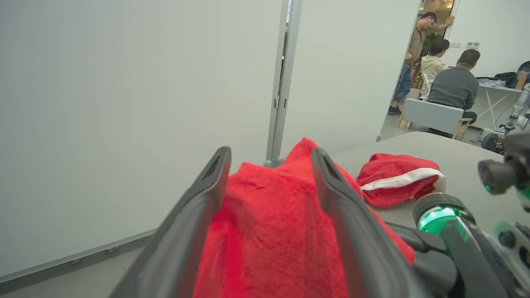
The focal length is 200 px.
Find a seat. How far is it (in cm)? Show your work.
Pixel: (437, 116)
Edges: (434, 129), (439, 104)
Span in the image = sqrt((439 - 434)^2 + (129 - 104)^2) = 25 px
Real span ≈ 29.7 cm
Distance from the camera = focal length * real span / span in the image = 200 * 29.7 / 25 = 237.6 cm
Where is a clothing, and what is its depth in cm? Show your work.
Pixel: (455, 84)
Edges: (449, 106), (458, 67)
Span in the image = sqrt((458 - 449)^2 + (106 - 67)^2) = 40 px
Real span ≈ 42.8 cm
Distance from the camera = focal length * real span / span in the image = 200 * 42.8 / 40 = 214.0 cm
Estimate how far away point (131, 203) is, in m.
0.583
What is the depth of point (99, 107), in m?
0.460
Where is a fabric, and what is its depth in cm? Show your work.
Pixel: (398, 178)
Edges: (394, 155), (407, 200)
Span in the image = sqrt((407 - 394)^2 + (200 - 155)^2) = 47 px
Real span ≈ 10.2 cm
Distance from the camera = focal length * real span / span in the image = 200 * 10.2 / 47 = 43.4 cm
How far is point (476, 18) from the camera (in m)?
2.814
